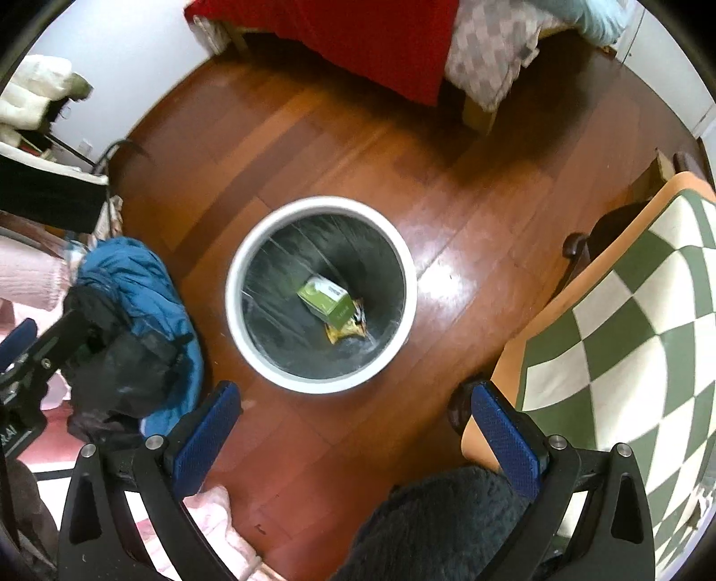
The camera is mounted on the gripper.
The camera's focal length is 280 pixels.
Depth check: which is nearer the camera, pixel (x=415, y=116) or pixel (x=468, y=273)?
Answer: pixel (x=468, y=273)
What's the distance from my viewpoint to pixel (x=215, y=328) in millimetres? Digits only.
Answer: 656
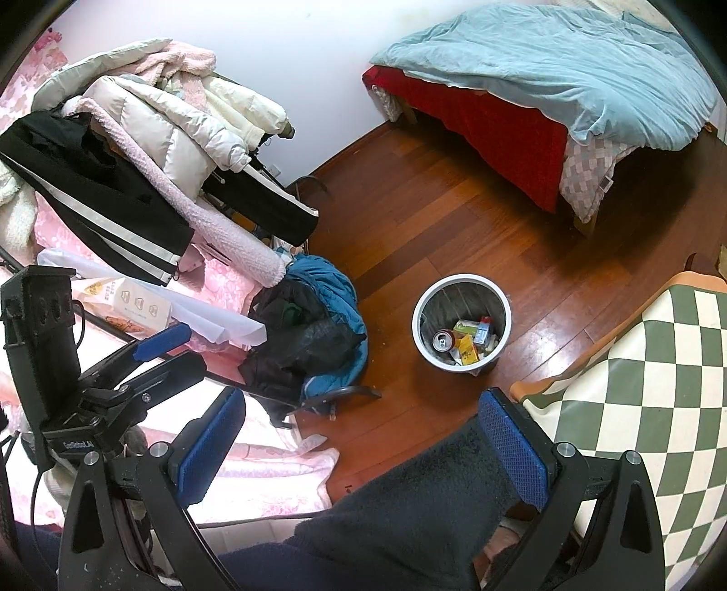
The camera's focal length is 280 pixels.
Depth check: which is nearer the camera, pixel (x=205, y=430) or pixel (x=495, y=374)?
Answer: pixel (x=205, y=430)
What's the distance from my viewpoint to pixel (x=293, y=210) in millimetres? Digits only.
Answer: 1004
